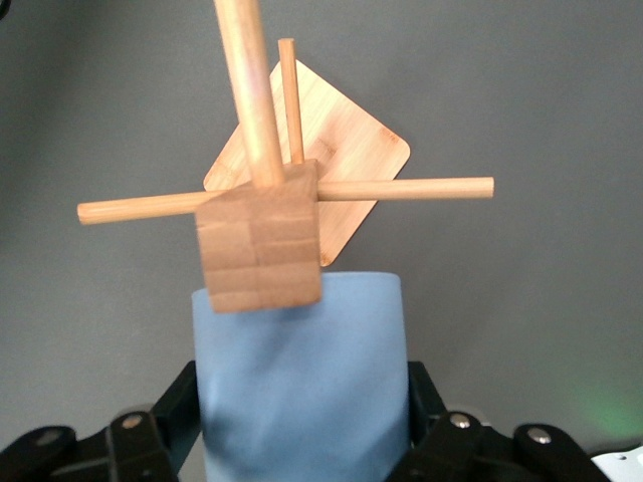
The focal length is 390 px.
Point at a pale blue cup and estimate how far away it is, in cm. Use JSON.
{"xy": [304, 386], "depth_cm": 11.9}
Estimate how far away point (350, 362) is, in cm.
12.3
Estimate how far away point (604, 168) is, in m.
0.425
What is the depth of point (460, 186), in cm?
16.7
